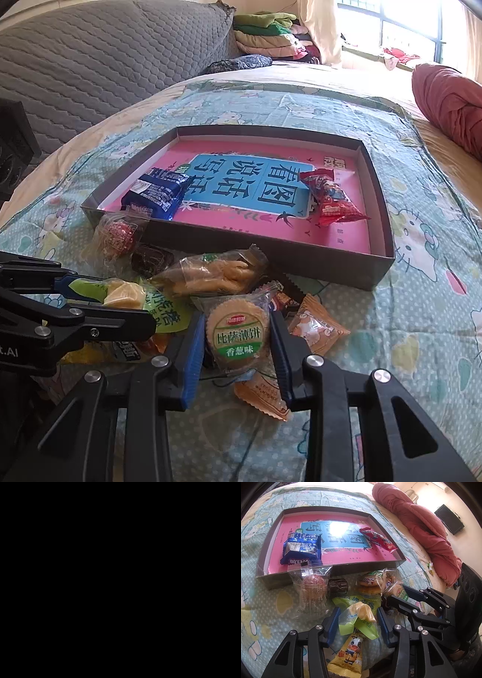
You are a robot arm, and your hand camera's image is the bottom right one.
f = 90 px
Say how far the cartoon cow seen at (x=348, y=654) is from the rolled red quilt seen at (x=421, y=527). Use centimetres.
83.0 centimetres
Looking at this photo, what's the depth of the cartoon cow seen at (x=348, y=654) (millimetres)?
78 millimetres
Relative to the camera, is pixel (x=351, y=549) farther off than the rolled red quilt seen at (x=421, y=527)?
No
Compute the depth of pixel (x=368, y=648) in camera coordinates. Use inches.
4.7 inches
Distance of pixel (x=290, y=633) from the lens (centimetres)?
5.8 centimetres
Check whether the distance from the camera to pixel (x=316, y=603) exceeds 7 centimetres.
Yes
